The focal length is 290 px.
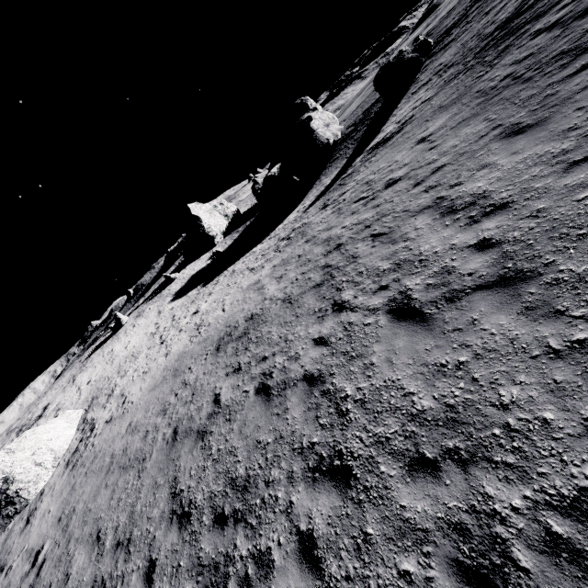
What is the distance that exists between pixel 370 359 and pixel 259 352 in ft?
15.4

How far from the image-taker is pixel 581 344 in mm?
3404

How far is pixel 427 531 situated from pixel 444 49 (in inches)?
1385

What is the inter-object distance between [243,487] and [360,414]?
2.87m

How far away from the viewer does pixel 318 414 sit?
224 inches

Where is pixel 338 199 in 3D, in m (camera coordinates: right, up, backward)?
(2.77, 5.86, -18.28)

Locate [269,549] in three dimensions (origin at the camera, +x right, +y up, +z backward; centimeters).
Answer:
(-37, -389, -447)

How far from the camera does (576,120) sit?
237 inches

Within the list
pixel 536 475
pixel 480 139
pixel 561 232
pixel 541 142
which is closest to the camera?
pixel 536 475

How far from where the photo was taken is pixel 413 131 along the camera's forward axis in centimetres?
1561

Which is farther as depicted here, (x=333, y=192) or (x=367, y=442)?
(x=333, y=192)

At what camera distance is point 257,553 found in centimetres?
457

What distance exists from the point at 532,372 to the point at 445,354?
45.8 inches

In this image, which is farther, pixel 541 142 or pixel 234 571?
pixel 541 142

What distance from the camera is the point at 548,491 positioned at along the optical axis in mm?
2812

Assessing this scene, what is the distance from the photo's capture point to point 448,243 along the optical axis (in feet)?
21.1

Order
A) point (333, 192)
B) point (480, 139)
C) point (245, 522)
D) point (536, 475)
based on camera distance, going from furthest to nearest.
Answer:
point (333, 192) > point (480, 139) > point (245, 522) > point (536, 475)

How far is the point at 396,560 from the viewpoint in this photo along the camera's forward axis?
328cm

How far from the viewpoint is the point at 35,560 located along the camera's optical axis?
379 inches

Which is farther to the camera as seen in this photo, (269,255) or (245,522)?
(269,255)

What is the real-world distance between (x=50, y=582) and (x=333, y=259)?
41.6 ft

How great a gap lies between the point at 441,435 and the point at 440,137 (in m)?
11.6

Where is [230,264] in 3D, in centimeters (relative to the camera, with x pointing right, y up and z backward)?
(-742, 347, -3416)
